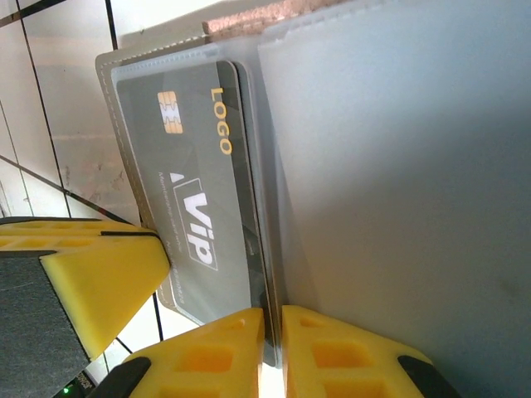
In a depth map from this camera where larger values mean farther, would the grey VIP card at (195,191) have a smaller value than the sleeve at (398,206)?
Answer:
no
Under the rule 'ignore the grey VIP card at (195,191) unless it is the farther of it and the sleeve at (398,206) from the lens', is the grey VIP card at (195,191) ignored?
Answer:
no
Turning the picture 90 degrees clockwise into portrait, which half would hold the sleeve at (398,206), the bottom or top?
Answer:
bottom
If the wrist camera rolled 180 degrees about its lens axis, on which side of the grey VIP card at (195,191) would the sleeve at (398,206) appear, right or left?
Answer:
left
